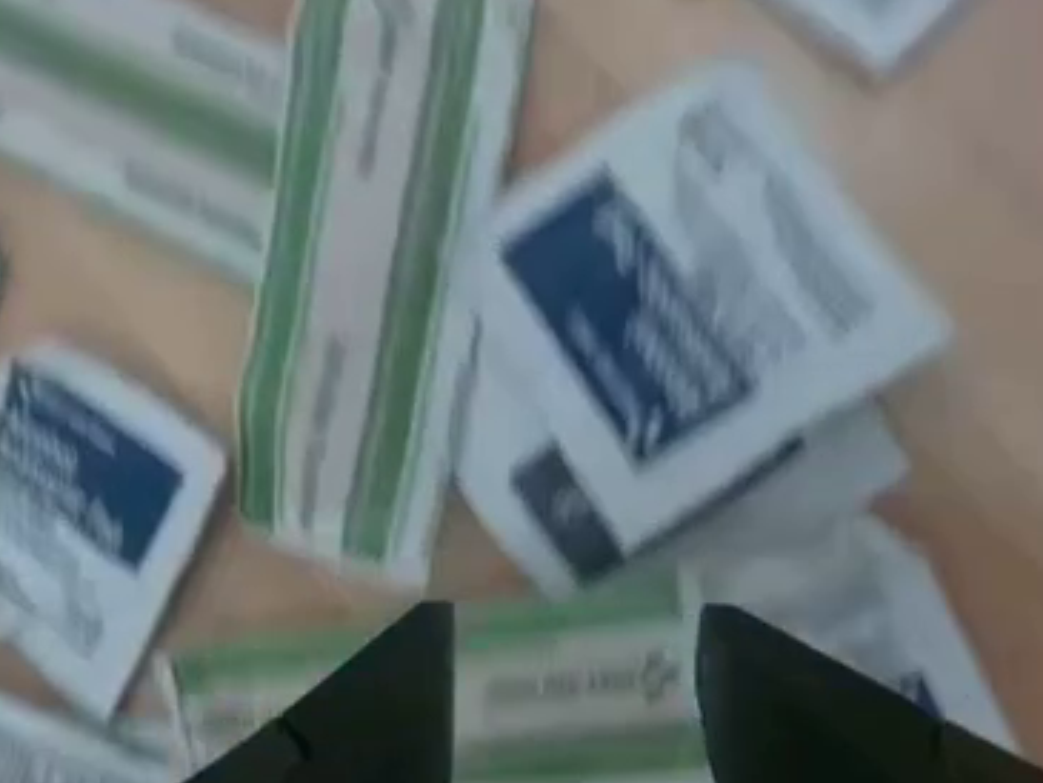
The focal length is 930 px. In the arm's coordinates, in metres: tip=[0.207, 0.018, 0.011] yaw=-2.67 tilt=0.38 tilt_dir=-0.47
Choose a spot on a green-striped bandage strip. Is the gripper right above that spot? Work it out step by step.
Green-striped bandage strip: pixel (410, 35)
Going straight down, the gripper lands at: (607, 609)
Gap right in the picture ≈ -0.029 m
Gap up in the picture ≈ 0.082 m
Picture right, in the arm's axes = (cos(yaw), sin(yaw)) = (cos(-2.67), sin(-2.67)) = (-0.891, -0.454)
Picture up, in the arm's axes = (-sin(yaw), cos(yaw)) = (0.454, -0.891)
Move = gap right × picture right + gap up × picture up = -0.029 × (-0.891, -0.454) + 0.082 × (0.454, -0.891) = (0.063, -0.060) m
New position = tip + move = (0.207, 0.018) + (0.063, -0.060) = (0.270, -0.042) m
Length of the move = √(0.063² + (-0.060)²) = 0.087 m
Lined up (within 0.02 m)? 0.087 ≥ 0.02, so no
